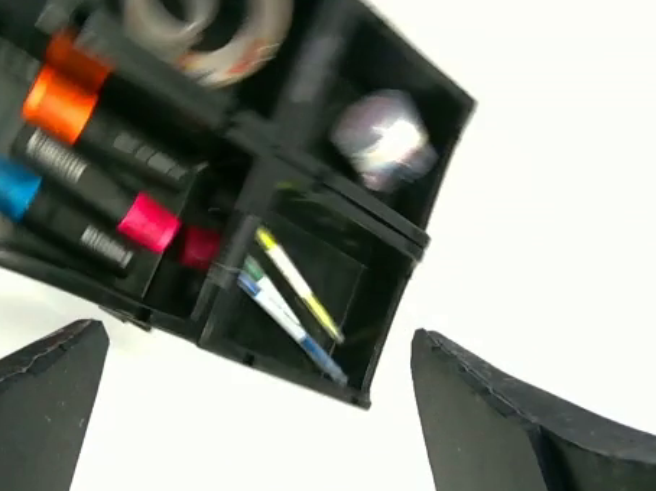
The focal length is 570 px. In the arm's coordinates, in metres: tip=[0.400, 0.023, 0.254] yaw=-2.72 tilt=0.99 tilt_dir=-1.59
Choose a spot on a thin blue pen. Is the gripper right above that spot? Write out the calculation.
Thin blue pen: at (286, 319)
Going straight down, the gripper lands at: (94, 299)
Error right in the picture ≈ 0.153 m
Error up in the picture ≈ -0.024 m
Picture right, in the arm's axes = (cos(yaw), sin(yaw)) = (cos(-2.72), sin(-2.72)) = (-0.912, -0.409)
Picture up, in the arm's axes = (-sin(yaw), cos(yaw)) = (0.409, -0.912)
Move = error right * picture right + error up * picture up = 0.153 * (-0.912, -0.409) + (-0.024) * (0.409, -0.912) = (-0.149, -0.041) m
Goal = tip + move = (0.400, 0.023) + (-0.149, -0.041) = (0.251, -0.018) m
Distance to move = sqrt((-0.149)^2 + (-0.041)^2) = 0.155 m
Lined up (within 0.02 m)? 0.155 >= 0.02, so no
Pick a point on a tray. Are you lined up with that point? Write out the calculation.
Tray: at (247, 159)
Going straight down, the gripper lands at: (94, 299)
Error right in the picture ≈ 0.088 m
Error up in the picture ≈ 0.079 m
Picture right, in the arm's axes = (cos(yaw), sin(yaw)) = (cos(-2.72), sin(-2.72)) = (-0.912, -0.409)
Picture up, in the arm's axes = (-sin(yaw), cos(yaw)) = (0.409, -0.912)
Move = error right * picture right + error up * picture up = 0.088 * (-0.912, -0.409) + 0.079 * (0.409, -0.912) = (-0.048, -0.108) m
Goal = tip + move = (0.400, 0.023) + (-0.048, -0.108) = (0.352, -0.085) m
Distance to move = sqrt((-0.048)^2 + (-0.108)^2) = 0.118 m
Lined up (within 0.02 m)? 0.118 >= 0.02, so no
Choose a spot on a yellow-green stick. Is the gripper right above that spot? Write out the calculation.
Yellow-green stick: at (298, 283)
Going straight down, the gripper lands at: (94, 299)
Error right in the picture ≈ 0.168 m
Error up in the picture ≈ 0.003 m
Picture right, in the arm's axes = (cos(yaw), sin(yaw)) = (cos(-2.72), sin(-2.72)) = (-0.912, -0.409)
Picture up, in the arm's axes = (-sin(yaw), cos(yaw)) = (0.409, -0.912)
Move = error right * picture right + error up * picture up = 0.168 * (-0.912, -0.409) + 0.003 * (0.409, -0.912) = (-0.152, -0.071) m
Goal = tip + move = (0.400, 0.023) + (-0.152, -0.071) = (0.248, -0.048) m
Distance to move = sqrt((-0.152)^2 + (-0.071)^2) = 0.168 m
Lined up (within 0.02 m)? 0.168 >= 0.02, so no
